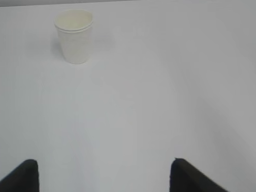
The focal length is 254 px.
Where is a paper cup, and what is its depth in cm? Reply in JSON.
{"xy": [74, 36], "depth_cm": 46.6}
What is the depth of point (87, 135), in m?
0.409
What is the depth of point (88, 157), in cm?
38.3
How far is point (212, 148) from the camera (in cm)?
39.8
